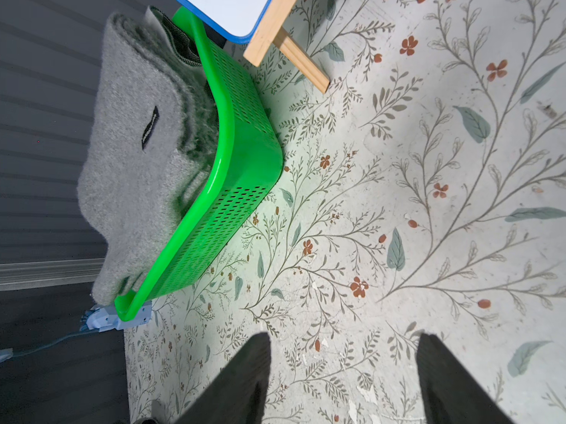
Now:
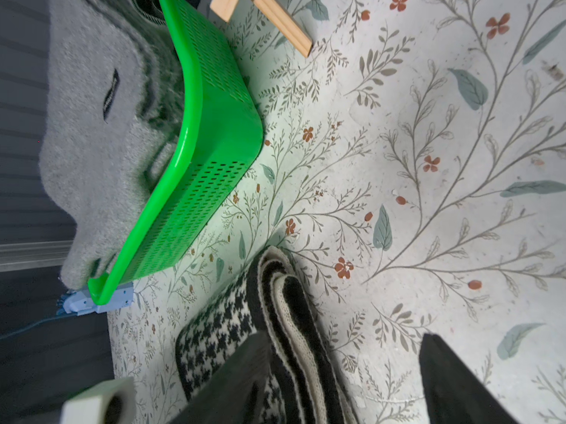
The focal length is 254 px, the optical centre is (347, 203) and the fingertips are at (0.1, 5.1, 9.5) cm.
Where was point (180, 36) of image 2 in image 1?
[215, 77]
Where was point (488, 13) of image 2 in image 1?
[488, 59]
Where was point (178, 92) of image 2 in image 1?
[211, 126]
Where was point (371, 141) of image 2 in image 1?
[384, 169]
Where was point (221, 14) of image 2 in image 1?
[252, 61]
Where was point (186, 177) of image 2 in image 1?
[215, 202]
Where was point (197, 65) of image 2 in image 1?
[230, 103]
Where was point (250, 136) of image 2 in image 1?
[271, 163]
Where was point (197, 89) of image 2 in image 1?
[229, 124]
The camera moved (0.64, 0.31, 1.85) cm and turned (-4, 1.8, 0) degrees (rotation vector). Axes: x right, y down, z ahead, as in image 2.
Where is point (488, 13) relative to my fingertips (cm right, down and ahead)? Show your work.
Same point in image 1: (488, 59)
Lens distortion: small
With the camera's turn undone = (488, 59) rotated by (4, -1.8, 0) degrees = (484, 37)
Parallax in y = 37 − 13 = 24 px
Pixels from centre = 37 − 203 = -166 px
Depth = (focal length × move down − pixels from centre × move ahead) / parallax = (254 × 0.31 − (-166) × 1.85) / 24 = (78.74 − (-307.1)) / 24 = 385.84 / 24 = 16.1 cm
Right of the camera ≈ 9.0 cm
Down from the camera ≈ -11.3 cm
From the fingertips = (right, down, depth) − fingertips = (9.0, -11.3, 16.1) − (0.1, 5.1, 9.5) = (8.9, -16.4, 6.6) cm
Between the fingers? no
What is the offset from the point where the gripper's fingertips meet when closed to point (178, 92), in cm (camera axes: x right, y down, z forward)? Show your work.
Same point in image 1: (211, 126)
Lens distortion: small
With the camera's turn undone = (211, 126) rotated by (4, -1.8, 0) degrees = (197, 105)
Parallax in x = 197 − 178 = 19 px
Pixels from centre = 197 − 347 = -150 px
Depth = (focal length × move right − pixels from centre × move ahead) / parallax = (254 × 0.64 − (-150) × 1.85) / 19 = (162.56 − (-277.5)) / 19 = 440.06 / 19 = 23.2 cm
Right of the camera ≈ -15.4 cm
Down from the camera ≈ -9.5 cm
From the fingertips = (right, down, depth) − fingertips = (-15.4, -9.5, 23.2) − (0.1, 5.1, 9.5) = (-15.5, -14.6, 13.7) cm
Between the fingers? no
